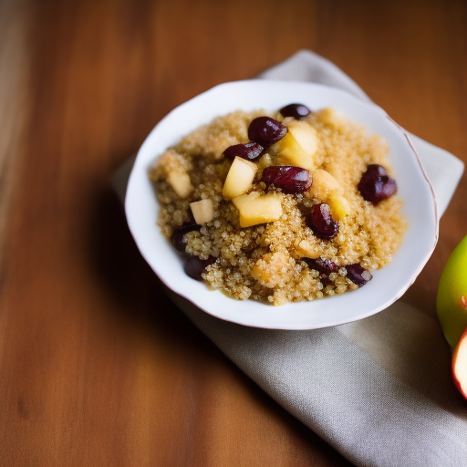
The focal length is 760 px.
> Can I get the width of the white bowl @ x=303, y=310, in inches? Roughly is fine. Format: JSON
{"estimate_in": 6}
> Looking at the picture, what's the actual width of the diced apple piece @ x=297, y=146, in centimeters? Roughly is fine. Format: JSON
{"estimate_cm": 2}
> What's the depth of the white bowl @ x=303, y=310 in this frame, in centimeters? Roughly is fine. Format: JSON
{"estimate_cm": 36}
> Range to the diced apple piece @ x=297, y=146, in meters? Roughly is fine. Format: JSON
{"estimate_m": 0.36}
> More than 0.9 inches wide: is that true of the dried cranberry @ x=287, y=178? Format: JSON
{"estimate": false}
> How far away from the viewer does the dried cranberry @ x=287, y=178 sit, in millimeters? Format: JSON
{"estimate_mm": 348}
